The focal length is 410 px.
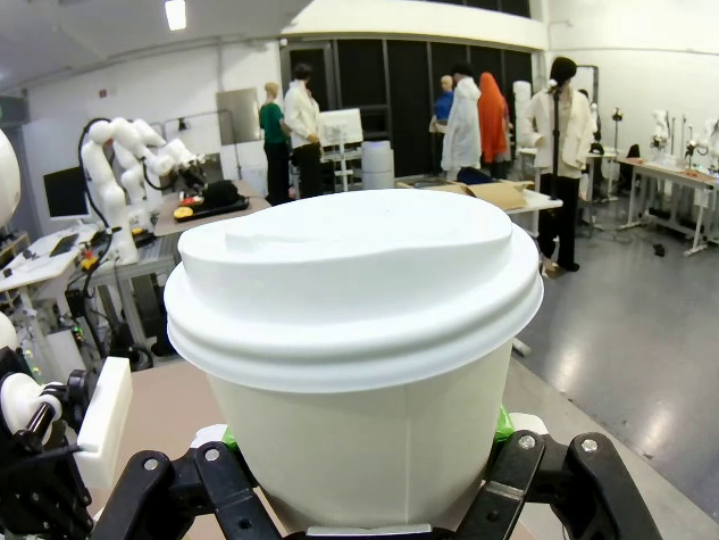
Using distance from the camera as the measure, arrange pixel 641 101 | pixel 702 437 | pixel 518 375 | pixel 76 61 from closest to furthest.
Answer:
1. pixel 702 437
2. pixel 518 375
3. pixel 76 61
4. pixel 641 101

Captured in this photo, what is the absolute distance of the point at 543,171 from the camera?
285.5cm

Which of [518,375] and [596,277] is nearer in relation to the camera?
[518,375]

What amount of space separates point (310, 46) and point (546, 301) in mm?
5232

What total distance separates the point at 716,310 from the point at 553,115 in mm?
1986

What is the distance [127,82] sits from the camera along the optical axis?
499.7cm

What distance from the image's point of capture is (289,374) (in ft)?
0.22

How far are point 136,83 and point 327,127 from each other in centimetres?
307.0

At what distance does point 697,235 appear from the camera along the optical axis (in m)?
3.39

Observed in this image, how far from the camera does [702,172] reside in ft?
10.99

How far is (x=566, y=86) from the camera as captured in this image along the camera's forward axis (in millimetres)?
2585

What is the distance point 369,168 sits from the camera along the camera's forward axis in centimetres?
458.0

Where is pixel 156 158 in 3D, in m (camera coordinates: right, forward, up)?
(-1.070, 1.955, 0.592)

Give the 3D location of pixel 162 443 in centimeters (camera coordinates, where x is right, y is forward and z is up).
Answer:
(-32.9, 59.8, -28.9)

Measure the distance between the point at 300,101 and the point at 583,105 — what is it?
2.66 metres

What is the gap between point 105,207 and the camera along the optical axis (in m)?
1.77

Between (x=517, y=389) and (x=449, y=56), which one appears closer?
(x=517, y=389)

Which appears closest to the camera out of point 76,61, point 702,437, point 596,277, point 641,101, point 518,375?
point 702,437

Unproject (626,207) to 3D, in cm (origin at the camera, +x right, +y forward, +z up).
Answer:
(370.8, 489.8, 89.0)

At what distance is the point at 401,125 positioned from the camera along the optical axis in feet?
22.04

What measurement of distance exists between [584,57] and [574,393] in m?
6.90

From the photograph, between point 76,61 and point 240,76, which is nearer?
point 76,61

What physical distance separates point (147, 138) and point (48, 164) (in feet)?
14.79
